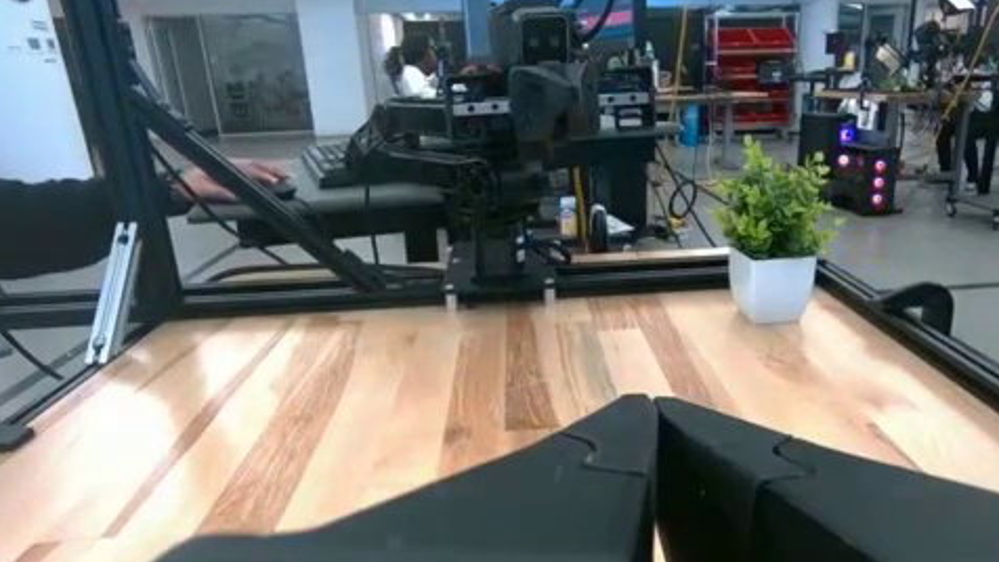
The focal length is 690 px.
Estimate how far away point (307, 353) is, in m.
0.63
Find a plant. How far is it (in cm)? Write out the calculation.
Position in the image: (771, 223)
Opposite edges: (779, 162), (779, 256)
Apparent size = 256 − 162 = 94 px
True size ≈ 8.8 cm
Distance from the camera = focal length × true size / apparent size = 690 × 8.8 / 94 = 64.6 cm
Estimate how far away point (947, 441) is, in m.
0.46
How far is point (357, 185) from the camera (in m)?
1.10
